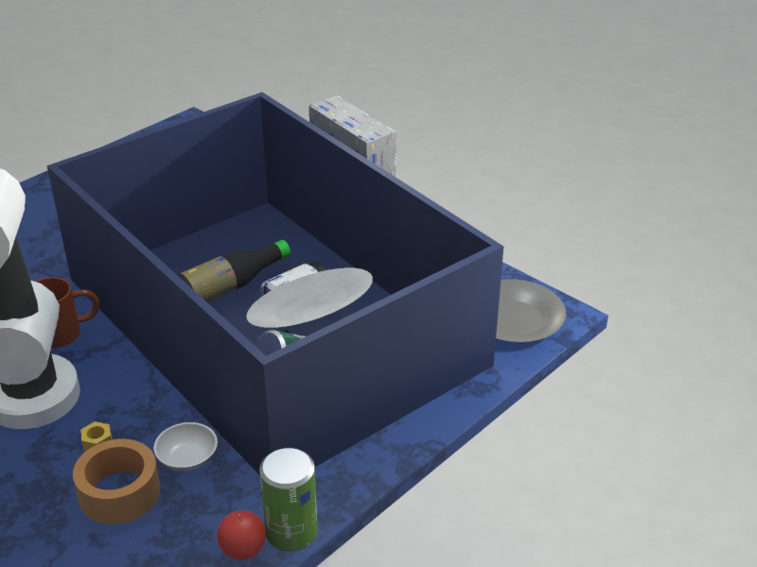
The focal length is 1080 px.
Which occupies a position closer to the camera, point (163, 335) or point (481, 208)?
point (163, 335)

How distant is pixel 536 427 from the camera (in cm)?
272.7

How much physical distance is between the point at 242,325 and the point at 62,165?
373 mm

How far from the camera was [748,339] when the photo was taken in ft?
9.858

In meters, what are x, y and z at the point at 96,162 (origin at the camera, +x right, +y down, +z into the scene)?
(-0.448, -0.193, 1.711)

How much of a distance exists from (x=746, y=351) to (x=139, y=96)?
245.5 cm

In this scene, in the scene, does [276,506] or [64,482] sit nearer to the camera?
[276,506]

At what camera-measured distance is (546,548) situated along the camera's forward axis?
242.0 centimetres

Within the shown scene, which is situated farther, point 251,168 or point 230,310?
point 251,168

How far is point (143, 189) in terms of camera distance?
1.795 meters

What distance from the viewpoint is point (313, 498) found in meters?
1.318

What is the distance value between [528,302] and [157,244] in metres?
0.645

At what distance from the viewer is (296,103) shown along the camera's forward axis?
13.556 feet

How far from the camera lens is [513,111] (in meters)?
4.084

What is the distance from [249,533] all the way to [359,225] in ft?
2.021

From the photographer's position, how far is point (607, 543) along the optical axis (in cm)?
243.1

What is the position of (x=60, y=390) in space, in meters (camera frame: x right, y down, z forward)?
(-0.452, 0.153, 1.533)
